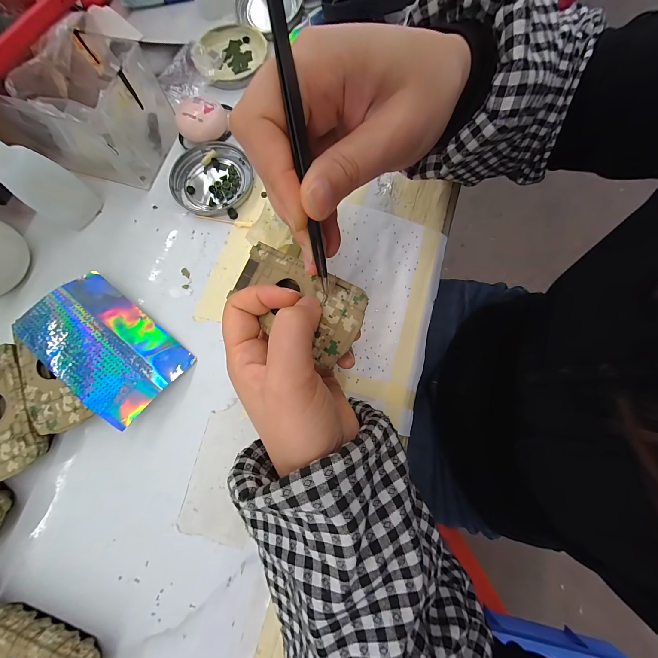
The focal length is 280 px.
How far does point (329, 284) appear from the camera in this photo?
0.155m

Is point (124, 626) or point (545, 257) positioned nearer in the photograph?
point (124, 626)

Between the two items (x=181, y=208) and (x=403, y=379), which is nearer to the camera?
(x=403, y=379)

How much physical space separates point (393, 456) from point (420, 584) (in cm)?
5.6

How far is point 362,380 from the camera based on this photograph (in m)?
0.229

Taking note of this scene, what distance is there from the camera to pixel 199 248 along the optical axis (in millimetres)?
262

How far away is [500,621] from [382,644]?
0.452 meters

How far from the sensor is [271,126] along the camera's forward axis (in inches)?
4.08

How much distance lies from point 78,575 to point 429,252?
0.379 meters

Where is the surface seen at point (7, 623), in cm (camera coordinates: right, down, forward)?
(-21.3, 19.5, 18.3)

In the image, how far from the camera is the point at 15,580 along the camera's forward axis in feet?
0.672

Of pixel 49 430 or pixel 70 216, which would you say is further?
pixel 70 216

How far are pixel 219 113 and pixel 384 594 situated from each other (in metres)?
0.389

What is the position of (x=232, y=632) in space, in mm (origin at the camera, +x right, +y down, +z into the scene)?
(-69, 215, 196)

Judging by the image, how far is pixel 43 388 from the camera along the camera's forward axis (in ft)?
0.697

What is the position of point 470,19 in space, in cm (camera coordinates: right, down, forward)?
(7.7, -16.8, 15.0)

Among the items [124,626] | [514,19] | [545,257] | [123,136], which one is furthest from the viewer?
[545,257]

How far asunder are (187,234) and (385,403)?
0.240 m

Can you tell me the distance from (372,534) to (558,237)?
4.022ft

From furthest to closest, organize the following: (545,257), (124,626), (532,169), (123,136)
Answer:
(545,257)
(532,169)
(123,136)
(124,626)

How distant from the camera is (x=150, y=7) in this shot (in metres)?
0.334

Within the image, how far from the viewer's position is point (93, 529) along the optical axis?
21.1 centimetres

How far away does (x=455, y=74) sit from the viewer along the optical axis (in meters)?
0.130
